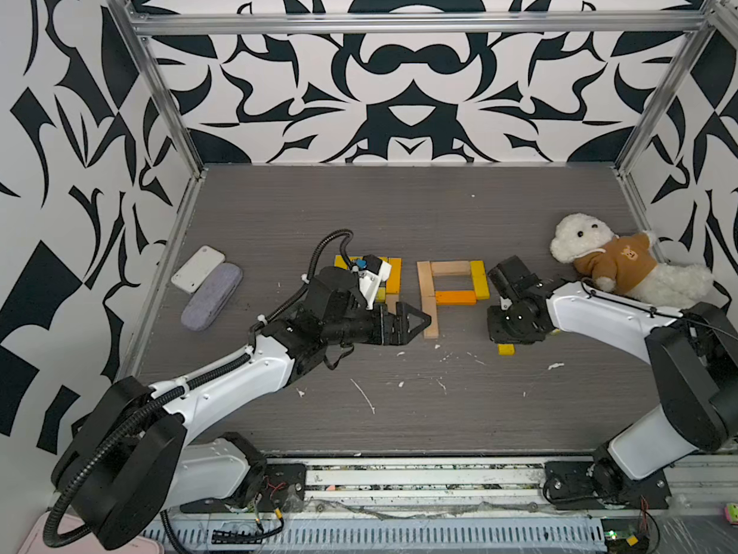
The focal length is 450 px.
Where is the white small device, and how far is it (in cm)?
(192, 276), 98.6 cm
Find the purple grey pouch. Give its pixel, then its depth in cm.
(204, 305), 93.4 cm
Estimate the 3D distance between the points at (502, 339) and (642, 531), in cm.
35.6
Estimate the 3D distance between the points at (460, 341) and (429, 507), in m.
0.298
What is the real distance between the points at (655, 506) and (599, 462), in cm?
16.7
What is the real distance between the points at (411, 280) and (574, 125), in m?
0.608
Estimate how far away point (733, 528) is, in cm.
72.1
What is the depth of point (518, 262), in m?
0.770
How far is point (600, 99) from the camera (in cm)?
112.4
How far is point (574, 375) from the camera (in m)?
0.881
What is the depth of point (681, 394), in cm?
46.6
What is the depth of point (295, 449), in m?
0.797
